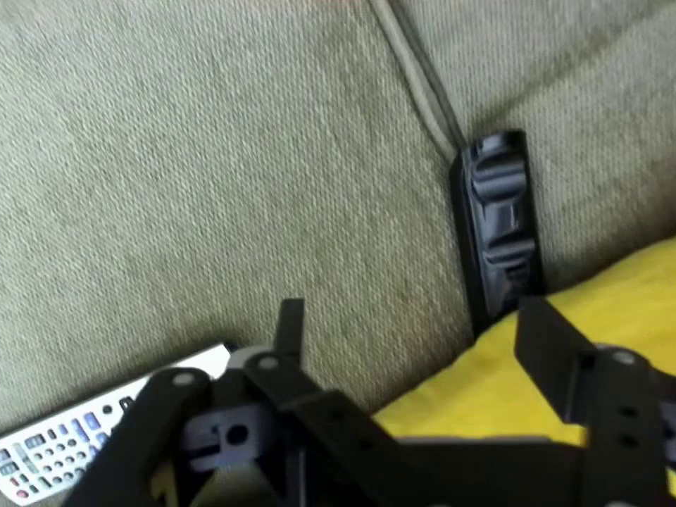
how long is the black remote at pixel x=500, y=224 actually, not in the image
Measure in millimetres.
I'd guess 103 millimetres.
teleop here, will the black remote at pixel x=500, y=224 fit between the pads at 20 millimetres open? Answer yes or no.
no
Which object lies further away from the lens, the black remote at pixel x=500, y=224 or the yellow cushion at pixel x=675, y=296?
That would be the black remote.
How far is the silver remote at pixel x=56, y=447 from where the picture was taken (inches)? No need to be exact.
Close to 13 inches.
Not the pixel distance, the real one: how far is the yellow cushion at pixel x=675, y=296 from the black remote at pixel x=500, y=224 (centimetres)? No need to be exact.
Around 9 centimetres.
